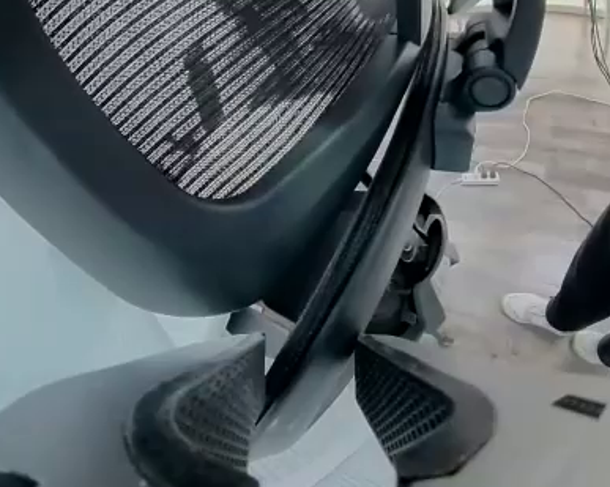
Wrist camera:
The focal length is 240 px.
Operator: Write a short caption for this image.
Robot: Gripper beside a mesh office chair
Operator: is the point at column 519, row 175 nearer to camera compared to the point at column 500, row 118
Yes or no?
Robot: yes
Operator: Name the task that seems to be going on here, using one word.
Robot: Assembly
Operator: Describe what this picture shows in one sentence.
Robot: A gripper with two dark, ridged fingers is close to parts of a dark office chair with a mesh panel, while a person in dark trousers and white shoes stands on a wood-look floor to the right.
Operator: What's the depth to the white power strip at column 479, row 177?
Robot: 101.5 centimetres
Operator: Tell me if the point at column 522, row 284 is beyond 160 centimetres from the camera. Yes or no?
Robot: no
